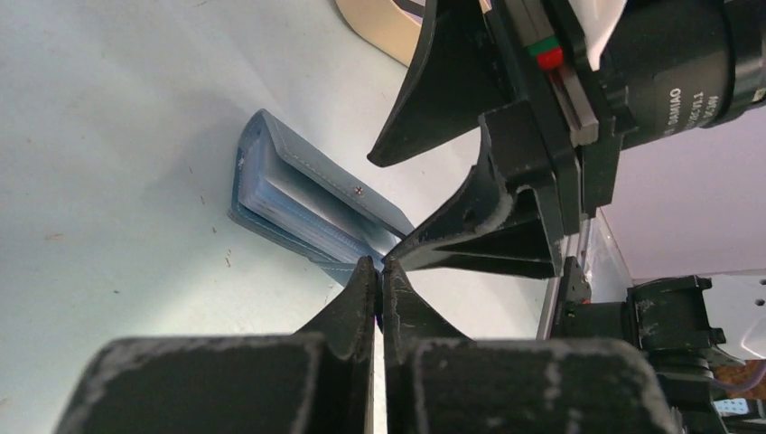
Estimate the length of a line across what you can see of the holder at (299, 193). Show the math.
True span ≈ 4.6 cm
Edges: (279, 244), (337, 165)
Apparent span = √((337 - 279)² + (244 - 165)²) = 98 px
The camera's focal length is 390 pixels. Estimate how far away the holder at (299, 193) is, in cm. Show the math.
Distance from the camera = focal length × true span / apparent span = 390 × 4.6 / 98 = 18.3 cm
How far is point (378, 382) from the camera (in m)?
0.087
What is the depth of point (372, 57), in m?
0.300
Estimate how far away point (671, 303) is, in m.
0.363
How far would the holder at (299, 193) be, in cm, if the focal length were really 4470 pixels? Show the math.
Distance from the camera = focal length × true span / apparent span = 4470 × 4.6 / 98 = 209.8 cm
